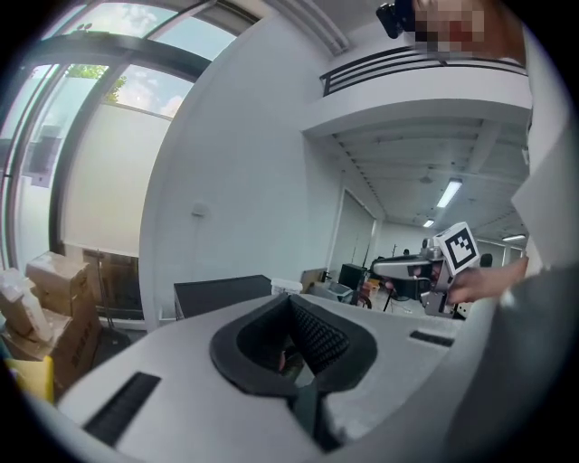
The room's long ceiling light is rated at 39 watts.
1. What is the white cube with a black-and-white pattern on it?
A fiducial marker cube
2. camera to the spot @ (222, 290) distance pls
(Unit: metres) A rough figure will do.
Approx. 0.6 meters
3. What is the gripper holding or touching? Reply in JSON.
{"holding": null, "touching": null}
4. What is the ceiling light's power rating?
The ceiling light is rated at 39 watts.
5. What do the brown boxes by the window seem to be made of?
Cardboard
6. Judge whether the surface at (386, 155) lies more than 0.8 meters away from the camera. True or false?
True
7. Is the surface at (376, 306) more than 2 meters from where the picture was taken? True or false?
True
